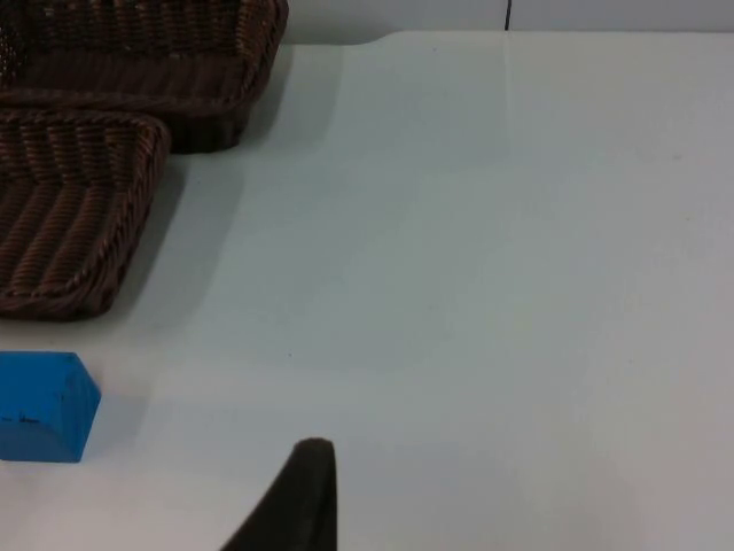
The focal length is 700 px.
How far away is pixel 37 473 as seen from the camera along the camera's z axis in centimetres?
42.8

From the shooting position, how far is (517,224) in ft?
1.797

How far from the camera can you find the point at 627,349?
46.8 cm

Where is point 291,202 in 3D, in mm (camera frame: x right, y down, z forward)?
(-61, -76, 574)

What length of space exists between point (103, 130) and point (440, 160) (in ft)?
0.900

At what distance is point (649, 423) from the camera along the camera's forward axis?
0.432 metres

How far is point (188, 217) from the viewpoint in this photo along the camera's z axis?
1.859 ft

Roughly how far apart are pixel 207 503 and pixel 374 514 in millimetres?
98

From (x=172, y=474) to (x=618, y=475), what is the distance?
0.264 meters

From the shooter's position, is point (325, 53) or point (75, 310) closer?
point (75, 310)

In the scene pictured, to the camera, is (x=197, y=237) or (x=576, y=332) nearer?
(x=576, y=332)

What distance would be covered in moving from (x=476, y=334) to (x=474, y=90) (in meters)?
0.290

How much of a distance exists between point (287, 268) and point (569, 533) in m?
0.268

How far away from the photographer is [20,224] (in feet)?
1.807

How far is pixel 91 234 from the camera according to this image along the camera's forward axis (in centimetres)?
53.9

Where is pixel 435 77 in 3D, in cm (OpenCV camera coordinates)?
(6.7, -21.1, 68.0)

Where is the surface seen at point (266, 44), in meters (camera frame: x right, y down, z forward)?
(-0.087, -0.219, 0.614)

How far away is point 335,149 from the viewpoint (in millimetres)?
616

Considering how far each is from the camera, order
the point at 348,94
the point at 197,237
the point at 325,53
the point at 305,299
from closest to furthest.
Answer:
the point at 305,299, the point at 197,237, the point at 348,94, the point at 325,53

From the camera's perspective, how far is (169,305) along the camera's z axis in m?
0.508

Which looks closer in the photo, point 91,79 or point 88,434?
point 88,434

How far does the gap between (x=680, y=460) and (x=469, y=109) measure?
1.197ft

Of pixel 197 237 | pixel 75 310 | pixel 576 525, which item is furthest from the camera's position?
pixel 197 237
